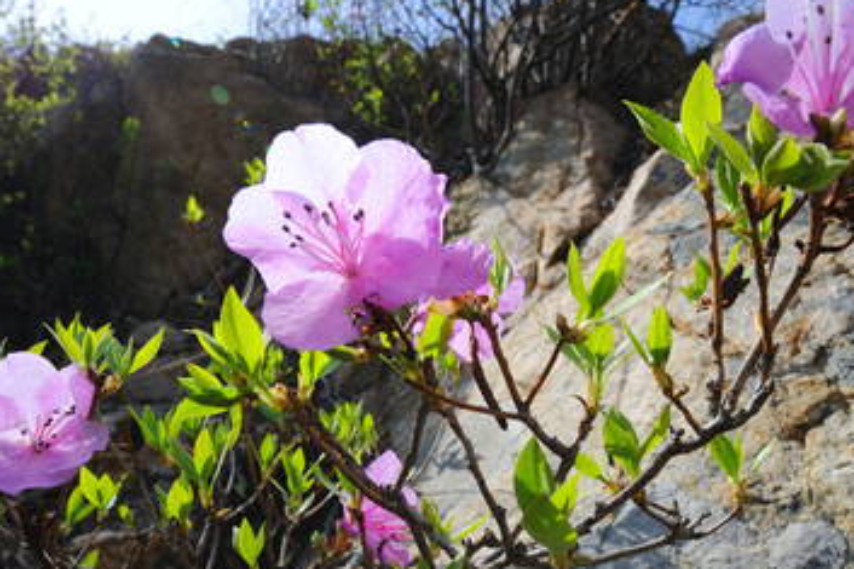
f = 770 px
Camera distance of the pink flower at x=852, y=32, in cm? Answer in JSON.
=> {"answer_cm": 13.6}
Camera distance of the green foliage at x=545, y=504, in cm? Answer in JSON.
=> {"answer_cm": 15.6}
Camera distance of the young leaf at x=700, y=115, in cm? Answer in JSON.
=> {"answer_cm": 15.2}
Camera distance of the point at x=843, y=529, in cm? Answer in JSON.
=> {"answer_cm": 23.3}
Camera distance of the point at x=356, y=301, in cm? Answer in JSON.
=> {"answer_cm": 15.6}
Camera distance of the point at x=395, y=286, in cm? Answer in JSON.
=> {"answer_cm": 15.1}
